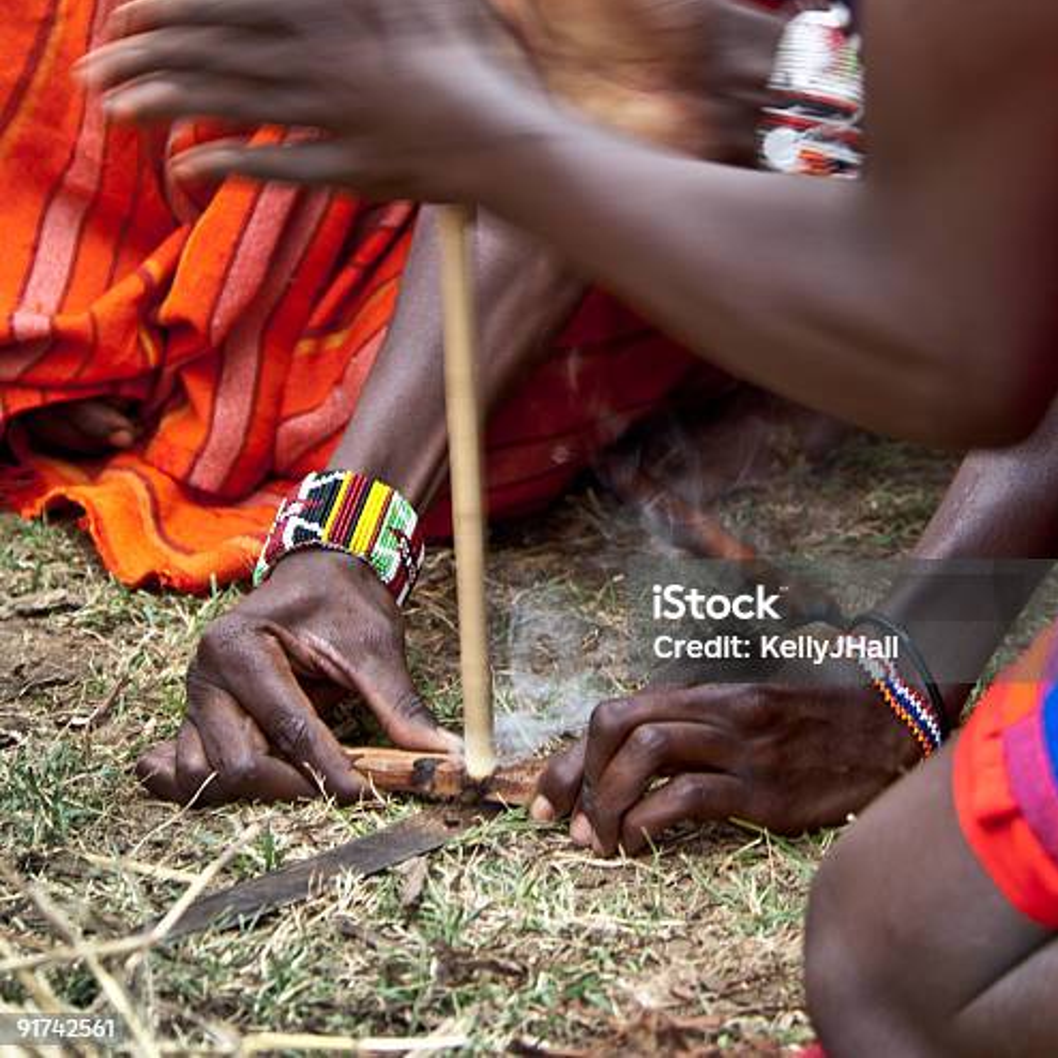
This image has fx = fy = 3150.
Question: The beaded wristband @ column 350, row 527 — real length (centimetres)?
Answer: About 6.5 centimetres, I think.

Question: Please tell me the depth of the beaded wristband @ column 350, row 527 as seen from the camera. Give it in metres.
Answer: Its depth is about 1.373 metres.

